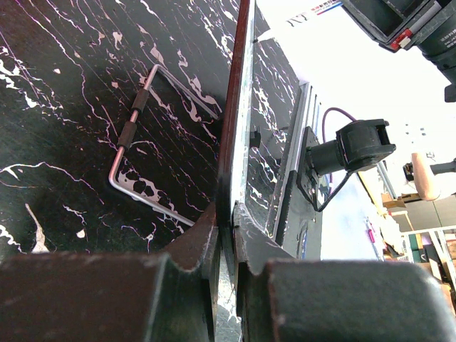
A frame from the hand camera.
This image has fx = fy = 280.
Horizontally, the marker at (298, 18) is offset from the gripper to the right.
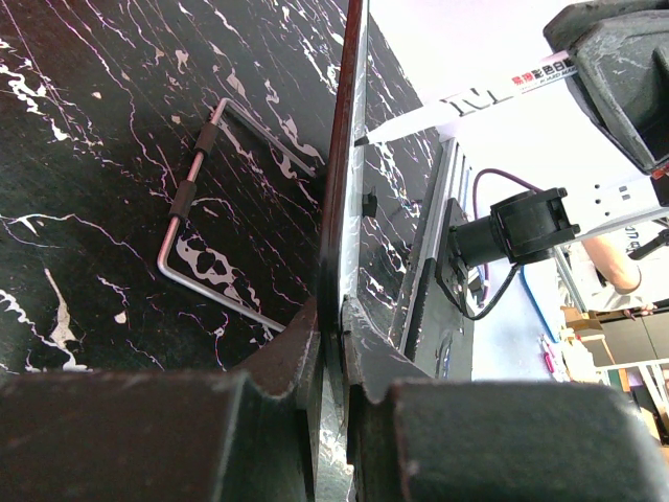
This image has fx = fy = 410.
Horizontally, the marker at (556, 67) is offset from the gripper to the right.
